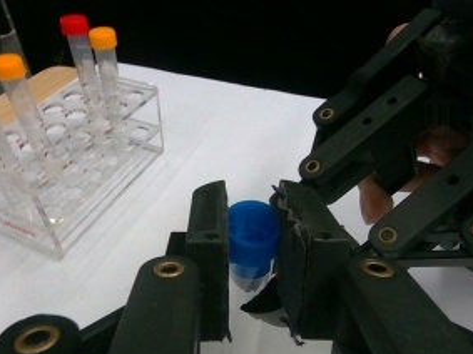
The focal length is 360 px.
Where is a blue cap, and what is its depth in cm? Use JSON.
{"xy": [253, 217], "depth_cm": 9.4}
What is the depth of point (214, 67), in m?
1.002
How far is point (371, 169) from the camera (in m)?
0.134
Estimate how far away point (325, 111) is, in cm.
14.0
